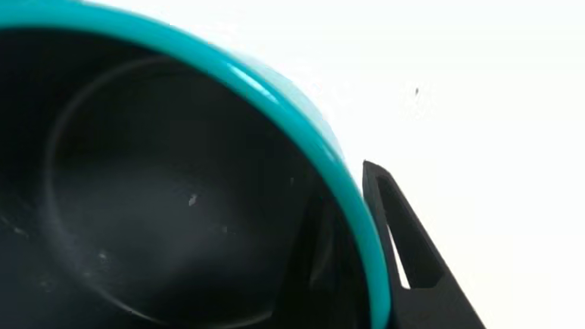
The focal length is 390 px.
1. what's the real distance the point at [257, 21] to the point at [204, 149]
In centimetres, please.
My estimate is 6.3 cm.
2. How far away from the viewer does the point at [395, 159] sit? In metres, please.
The depth is 0.135 m.
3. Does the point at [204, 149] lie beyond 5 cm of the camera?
yes
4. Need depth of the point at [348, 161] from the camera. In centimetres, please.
About 13.7 cm.
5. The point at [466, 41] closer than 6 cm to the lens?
no
